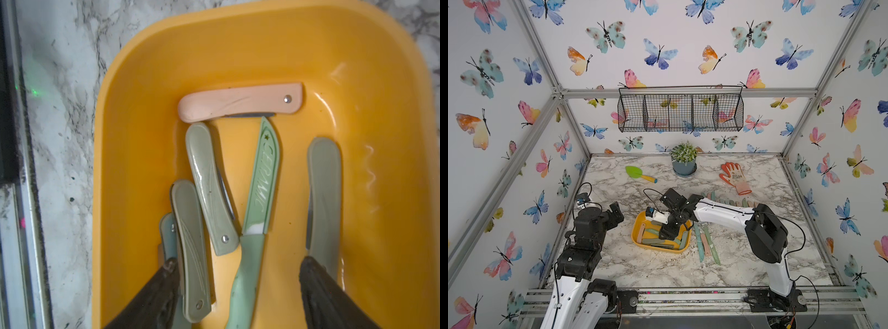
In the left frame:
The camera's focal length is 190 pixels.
gripper advance to level with the light green fruit knife at column 262, row 183: 0.057 metres
gripper advance to level with the grey-green folded knife at column 324, row 194: 0.043 metres
gripper advance to level with the pink folded knife at column 239, row 100: 0.085 metres
gripper advance to level with the storage box at column 384, row 85: 0.041 metres
